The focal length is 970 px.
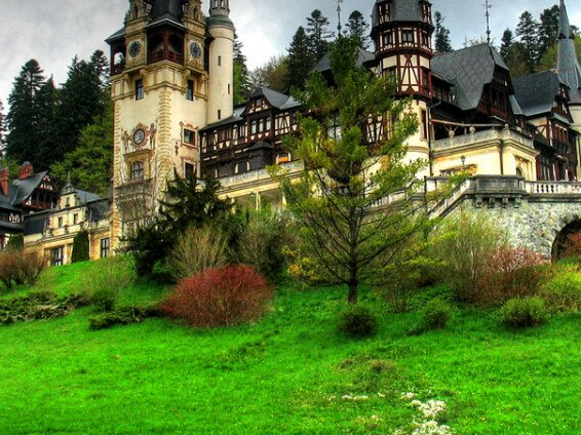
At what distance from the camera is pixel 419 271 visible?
116 feet

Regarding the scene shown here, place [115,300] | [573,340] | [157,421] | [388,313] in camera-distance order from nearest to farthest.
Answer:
1. [157,421]
2. [573,340]
3. [388,313]
4. [115,300]

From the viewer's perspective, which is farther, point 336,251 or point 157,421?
point 336,251

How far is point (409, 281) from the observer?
3410 centimetres

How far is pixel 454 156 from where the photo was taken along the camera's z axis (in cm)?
5281

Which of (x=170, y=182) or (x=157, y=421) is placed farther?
(x=170, y=182)

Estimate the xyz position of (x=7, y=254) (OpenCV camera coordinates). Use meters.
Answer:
(-14.51, 1.89, 50.15)

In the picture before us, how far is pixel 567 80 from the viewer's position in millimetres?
67290

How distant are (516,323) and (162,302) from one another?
14.5 m

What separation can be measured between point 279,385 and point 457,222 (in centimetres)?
1336

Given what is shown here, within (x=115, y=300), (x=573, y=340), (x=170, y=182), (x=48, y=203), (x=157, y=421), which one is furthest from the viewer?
(x=48, y=203)

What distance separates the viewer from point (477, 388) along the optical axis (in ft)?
79.3

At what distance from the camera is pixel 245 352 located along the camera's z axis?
3070 cm

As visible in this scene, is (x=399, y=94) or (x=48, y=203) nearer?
(x=399, y=94)

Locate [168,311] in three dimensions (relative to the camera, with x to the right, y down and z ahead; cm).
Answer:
(-463, 355, 3725)

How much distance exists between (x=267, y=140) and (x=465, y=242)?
90.8 ft

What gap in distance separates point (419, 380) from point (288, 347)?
258 inches

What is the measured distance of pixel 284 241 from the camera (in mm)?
41701

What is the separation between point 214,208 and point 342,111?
33.9 feet

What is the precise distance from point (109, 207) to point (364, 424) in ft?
147

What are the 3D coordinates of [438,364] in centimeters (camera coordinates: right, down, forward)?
(406, 401, 2674)

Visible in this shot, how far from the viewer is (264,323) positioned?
34891mm

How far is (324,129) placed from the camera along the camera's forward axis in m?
36.6
